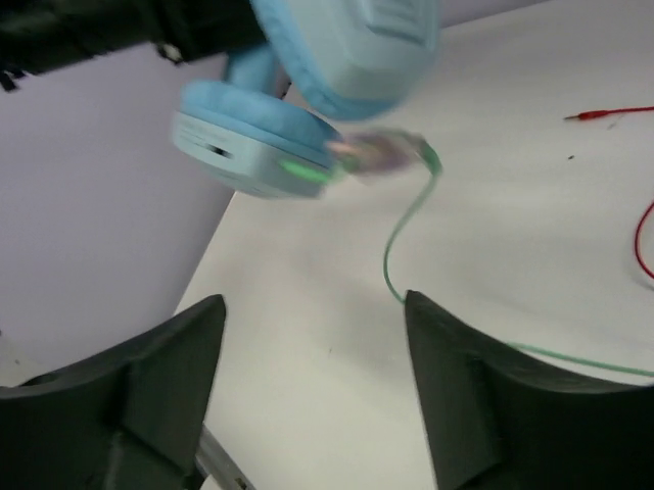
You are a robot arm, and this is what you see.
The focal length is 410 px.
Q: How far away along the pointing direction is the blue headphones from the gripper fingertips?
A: Measured along the approach axis, the fingertips are short of the blue headphones by 9.3 cm.
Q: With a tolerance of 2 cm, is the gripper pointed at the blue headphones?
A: No
